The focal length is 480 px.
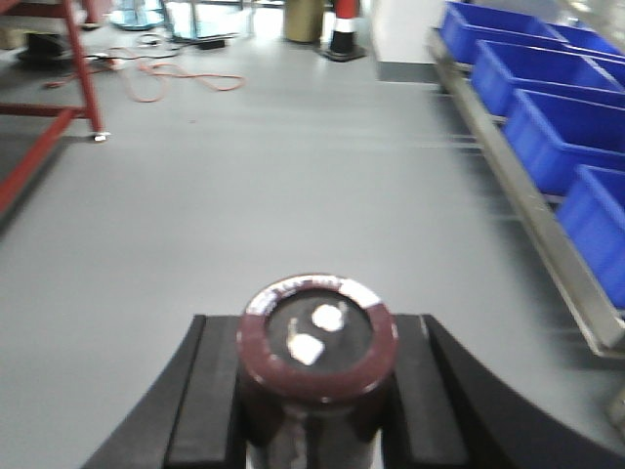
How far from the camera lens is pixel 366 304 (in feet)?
0.345

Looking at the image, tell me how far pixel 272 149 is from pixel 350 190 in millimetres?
403

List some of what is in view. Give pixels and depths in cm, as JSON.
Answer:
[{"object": "steel shelf", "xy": [537, 225], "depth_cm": 136.0}]

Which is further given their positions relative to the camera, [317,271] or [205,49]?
[205,49]

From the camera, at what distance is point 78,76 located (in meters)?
1.839

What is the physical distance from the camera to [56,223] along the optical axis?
5.455 ft

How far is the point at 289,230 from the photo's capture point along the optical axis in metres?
1.706

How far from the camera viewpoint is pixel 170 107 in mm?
2252

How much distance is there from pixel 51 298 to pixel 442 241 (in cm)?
127.1

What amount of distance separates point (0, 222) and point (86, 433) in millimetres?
847

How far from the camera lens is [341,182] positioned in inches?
75.81

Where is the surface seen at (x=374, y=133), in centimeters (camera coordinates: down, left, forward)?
(-39.0, -28.1, 220.0)

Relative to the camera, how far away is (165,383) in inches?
3.85

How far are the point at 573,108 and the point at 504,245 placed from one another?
0.499m

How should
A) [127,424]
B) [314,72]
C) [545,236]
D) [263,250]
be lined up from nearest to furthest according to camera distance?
1. [127,424]
2. [545,236]
3. [263,250]
4. [314,72]

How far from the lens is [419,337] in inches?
4.41

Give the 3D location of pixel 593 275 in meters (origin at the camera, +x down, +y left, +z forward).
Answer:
(0.136, -0.682, 1.187)
